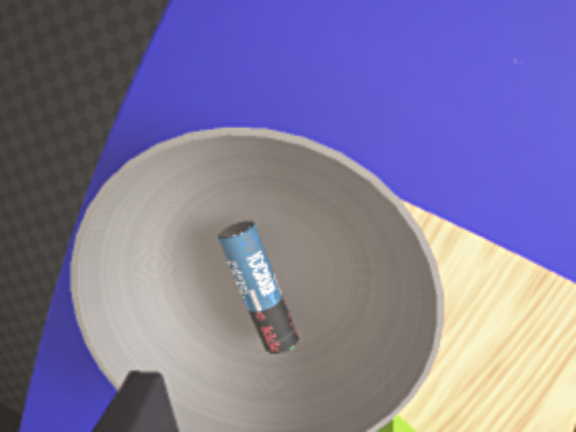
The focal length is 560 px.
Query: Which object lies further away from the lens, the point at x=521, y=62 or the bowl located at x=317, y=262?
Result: Farther: the bowl located at x=317, y=262
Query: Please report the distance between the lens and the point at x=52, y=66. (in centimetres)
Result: That's 105.5 centimetres.
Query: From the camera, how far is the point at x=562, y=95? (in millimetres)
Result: The point at x=562, y=95 sits about 227 millimetres away.
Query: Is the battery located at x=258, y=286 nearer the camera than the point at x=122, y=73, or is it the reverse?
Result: The battery located at x=258, y=286 is nearer the lens.
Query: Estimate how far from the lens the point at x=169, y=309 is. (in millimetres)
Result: Depth: 279 millimetres.
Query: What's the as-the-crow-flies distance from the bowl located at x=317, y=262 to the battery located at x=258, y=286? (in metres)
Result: Close to 0.032 metres.
